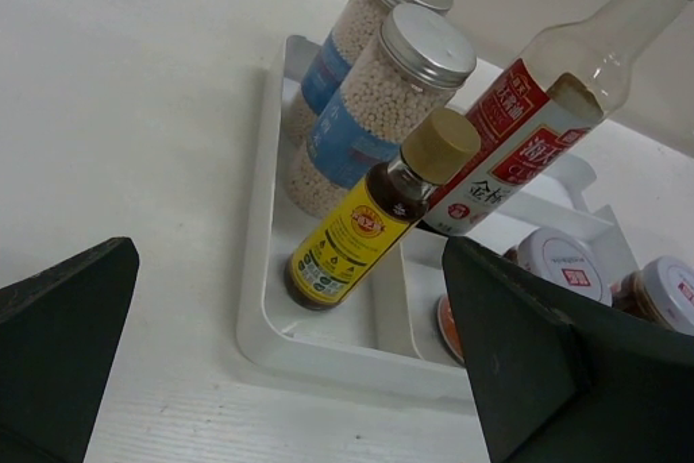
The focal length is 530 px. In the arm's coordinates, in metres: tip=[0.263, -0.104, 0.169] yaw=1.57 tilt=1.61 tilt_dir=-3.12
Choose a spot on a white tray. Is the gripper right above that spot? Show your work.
White tray: at (373, 358)
Going straight down, the gripper lands at: (152, 421)
Error right in the picture ≈ 0.103 m
Error up in the picture ≈ 0.036 m
Picture right, in the arm's axes = (cos(yaw), sin(yaw)) = (cos(1.57), sin(1.57)) = (0.001, 1.000)
Picture up, in the arm's axes = (-sin(yaw), cos(yaw)) = (-1.000, 0.001)
Move = error right × picture right + error up × picture up = 0.103 × (0.001, 1.000) + 0.036 × (-1.000, 0.001) = (-0.036, 0.103) m
Target = tip + move = (0.263, -0.104) + (-0.036, 0.103) = (0.227, -0.001) m
Distance to move = √((-0.036)² + 0.103²) = 0.109 m
Lined up (within 0.02 m)? 0.109 ≥ 0.02, so no
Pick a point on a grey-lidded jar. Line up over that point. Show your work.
Grey-lidded jar: at (412, 68)
Going straight down, the gripper lands at: (152, 421)
Error right in the picture ≈ 0.074 m
Error up in the picture ≈ 0.149 m
Picture right, in the arm's axes = (cos(yaw), sin(yaw)) = (cos(1.57), sin(1.57)) = (0.001, 1.000)
Picture up, in the arm's axes = (-sin(yaw), cos(yaw)) = (-1.000, 0.001)
Move = error right × picture right + error up × picture up = 0.074 × (0.001, 1.000) + 0.149 × (-1.000, 0.001) = (-0.149, 0.074) m
Target = tip + move = (0.263, -0.104) + (-0.149, 0.074) = (0.114, -0.030) m
Distance to move = √((-0.149)² + 0.074²) = 0.166 m
Already lined up (within 0.02 m)? 0.166 ≥ 0.02, so no
